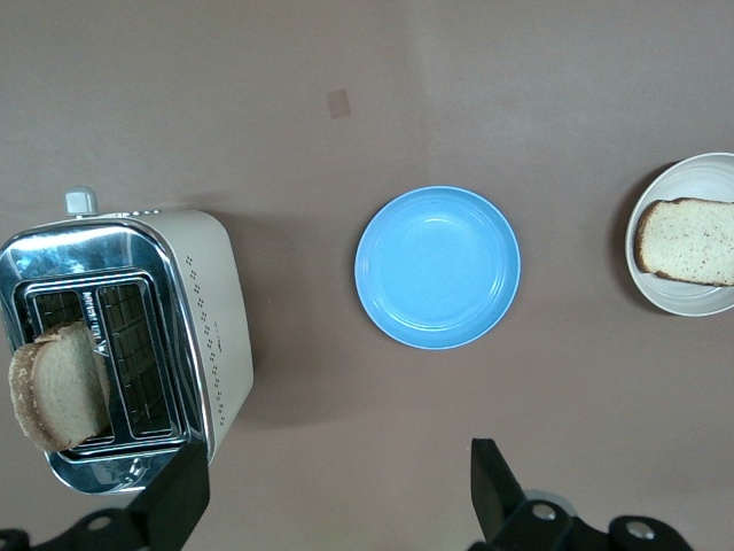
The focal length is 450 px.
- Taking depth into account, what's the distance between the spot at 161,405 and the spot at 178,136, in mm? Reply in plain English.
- About 306 millimeters.
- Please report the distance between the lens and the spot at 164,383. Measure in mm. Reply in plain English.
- The spot at 164,383 sits about 384 millimeters away.
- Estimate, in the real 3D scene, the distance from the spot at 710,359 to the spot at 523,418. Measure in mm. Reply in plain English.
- Roughly 262 millimeters.
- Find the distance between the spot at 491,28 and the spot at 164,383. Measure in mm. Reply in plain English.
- 508 millimeters or so.
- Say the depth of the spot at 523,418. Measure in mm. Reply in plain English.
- About 600 millimeters from the camera.
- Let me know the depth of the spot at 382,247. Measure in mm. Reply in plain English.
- It's roughly 539 millimeters from the lens.
